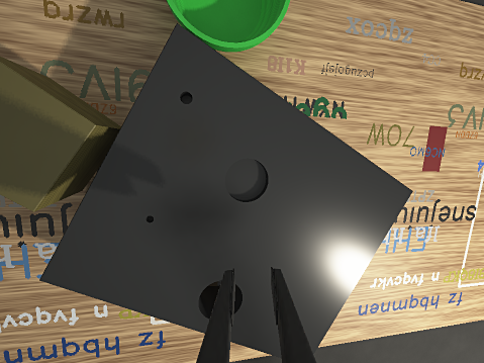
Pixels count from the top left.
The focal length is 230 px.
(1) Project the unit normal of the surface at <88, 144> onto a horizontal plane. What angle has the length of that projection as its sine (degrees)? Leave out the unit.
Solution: 89
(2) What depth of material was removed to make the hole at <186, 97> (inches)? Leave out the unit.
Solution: 0.5
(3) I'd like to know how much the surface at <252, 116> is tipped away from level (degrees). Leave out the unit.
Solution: 0
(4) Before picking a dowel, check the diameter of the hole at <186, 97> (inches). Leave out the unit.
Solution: 0.3
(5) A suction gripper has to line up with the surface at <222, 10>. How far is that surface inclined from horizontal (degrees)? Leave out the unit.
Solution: 0
